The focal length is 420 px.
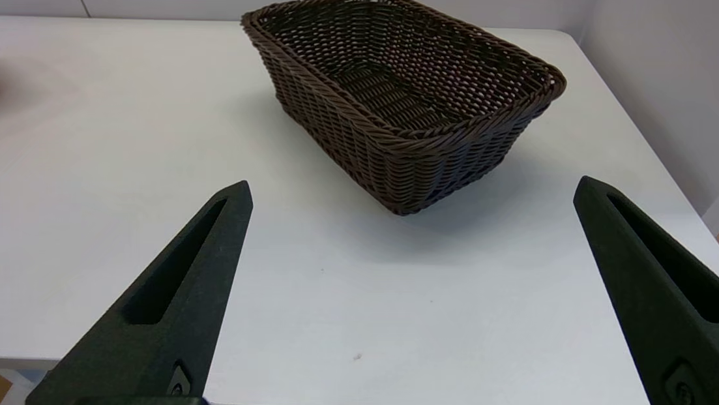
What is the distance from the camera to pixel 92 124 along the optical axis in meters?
0.45

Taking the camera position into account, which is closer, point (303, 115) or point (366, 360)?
point (366, 360)

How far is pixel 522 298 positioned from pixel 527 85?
197 millimetres

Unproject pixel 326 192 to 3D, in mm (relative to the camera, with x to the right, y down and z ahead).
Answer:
(-29, -8, 371)

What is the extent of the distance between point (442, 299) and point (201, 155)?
269 millimetres

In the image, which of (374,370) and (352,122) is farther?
(352,122)

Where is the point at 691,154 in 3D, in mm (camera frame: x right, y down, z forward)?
(343, -49, 420)

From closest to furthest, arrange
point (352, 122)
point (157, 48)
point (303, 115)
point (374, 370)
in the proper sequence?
point (374, 370) < point (352, 122) < point (303, 115) < point (157, 48)

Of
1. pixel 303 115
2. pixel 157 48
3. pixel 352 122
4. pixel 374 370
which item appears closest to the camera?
pixel 374 370

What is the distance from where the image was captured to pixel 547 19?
661 millimetres

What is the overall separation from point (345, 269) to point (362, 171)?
0.286ft

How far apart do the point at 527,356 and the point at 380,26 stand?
1.378 feet

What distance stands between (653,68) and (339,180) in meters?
0.41

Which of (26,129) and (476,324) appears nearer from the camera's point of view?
(476,324)

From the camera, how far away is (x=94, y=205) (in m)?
0.36

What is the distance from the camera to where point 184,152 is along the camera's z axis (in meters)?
0.41

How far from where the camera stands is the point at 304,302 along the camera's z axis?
28.4 centimetres

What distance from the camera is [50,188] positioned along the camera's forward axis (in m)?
0.38

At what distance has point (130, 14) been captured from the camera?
697 mm

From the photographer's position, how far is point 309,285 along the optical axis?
295 mm

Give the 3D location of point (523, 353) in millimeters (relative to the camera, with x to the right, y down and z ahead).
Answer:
(102, 94, 255)

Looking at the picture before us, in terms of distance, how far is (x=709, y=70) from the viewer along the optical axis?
40.3cm

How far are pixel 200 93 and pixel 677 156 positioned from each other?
0.54 m
